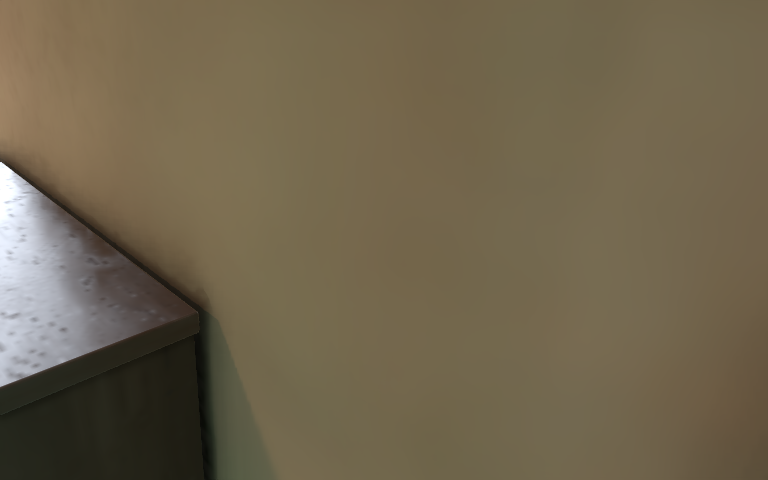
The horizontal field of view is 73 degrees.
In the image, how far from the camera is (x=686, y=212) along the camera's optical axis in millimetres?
193

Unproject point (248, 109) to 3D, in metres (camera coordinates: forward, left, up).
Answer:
(0.354, 0.093, 0.090)

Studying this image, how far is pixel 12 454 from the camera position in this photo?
1.250 ft

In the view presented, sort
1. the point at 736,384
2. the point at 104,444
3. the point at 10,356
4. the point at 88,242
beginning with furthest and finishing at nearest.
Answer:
the point at 88,242, the point at 104,444, the point at 10,356, the point at 736,384

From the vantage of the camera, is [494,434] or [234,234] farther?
[234,234]

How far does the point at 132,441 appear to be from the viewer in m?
0.459

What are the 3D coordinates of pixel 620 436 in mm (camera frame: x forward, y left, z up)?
(233, -107, -89)

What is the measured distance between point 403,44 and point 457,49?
0.106 feet

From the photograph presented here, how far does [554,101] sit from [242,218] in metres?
0.258

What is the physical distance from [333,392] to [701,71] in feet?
0.975

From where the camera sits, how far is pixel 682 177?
0.190 m

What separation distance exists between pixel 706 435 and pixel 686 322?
0.048 m

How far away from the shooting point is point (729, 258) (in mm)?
187

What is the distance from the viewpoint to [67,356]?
0.383 meters

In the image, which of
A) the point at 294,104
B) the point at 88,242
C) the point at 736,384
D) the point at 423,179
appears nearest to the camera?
the point at 736,384

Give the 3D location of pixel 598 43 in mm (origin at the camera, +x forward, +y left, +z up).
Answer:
(198, -82, 75)

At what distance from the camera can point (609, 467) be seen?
24.1 centimetres

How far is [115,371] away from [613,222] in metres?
0.396

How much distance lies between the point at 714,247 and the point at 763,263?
1.6 cm

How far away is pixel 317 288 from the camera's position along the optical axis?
0.355 meters

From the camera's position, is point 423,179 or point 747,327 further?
point 423,179

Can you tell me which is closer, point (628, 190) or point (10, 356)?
point (628, 190)

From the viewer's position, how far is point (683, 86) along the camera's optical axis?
183mm
